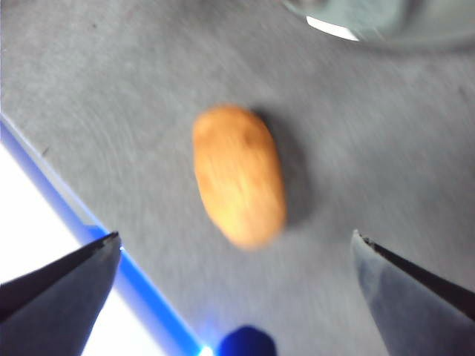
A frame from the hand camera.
<question>How far would the fingers have to move in a straight line to touch the potato, in centimetres? Leave out the unit.</question>
<answer>7.6</answer>
<question>The gripper tips — how far from the blue strip, in centimetres? Leave out the unit.</question>
<answer>17.4</answer>
